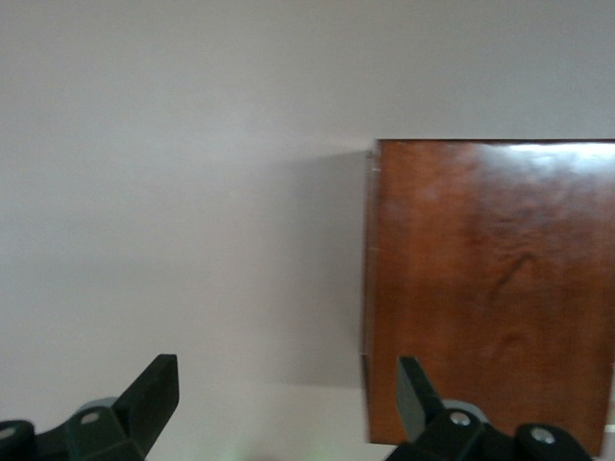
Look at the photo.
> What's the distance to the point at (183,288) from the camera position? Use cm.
65
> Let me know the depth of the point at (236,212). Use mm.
621
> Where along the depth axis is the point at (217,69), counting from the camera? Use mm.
586
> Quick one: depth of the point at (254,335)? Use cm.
65
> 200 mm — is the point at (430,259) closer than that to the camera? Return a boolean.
false
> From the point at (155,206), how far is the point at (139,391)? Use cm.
56
